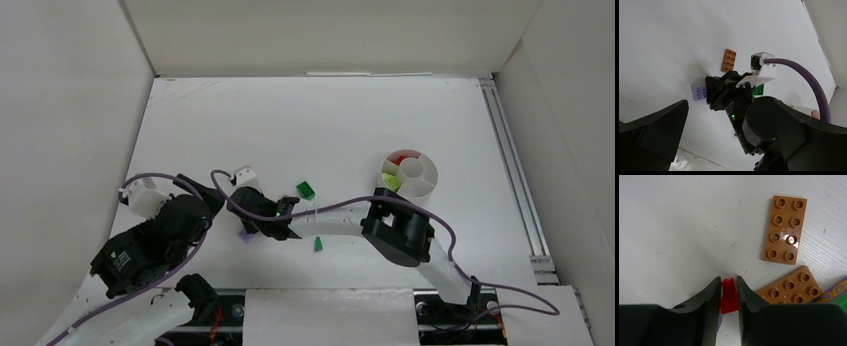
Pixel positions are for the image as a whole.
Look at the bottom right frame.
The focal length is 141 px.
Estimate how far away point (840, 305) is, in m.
0.113
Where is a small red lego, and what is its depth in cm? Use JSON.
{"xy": [729, 296], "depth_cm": 14.7}
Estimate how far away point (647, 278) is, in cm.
16.6
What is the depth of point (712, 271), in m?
0.155
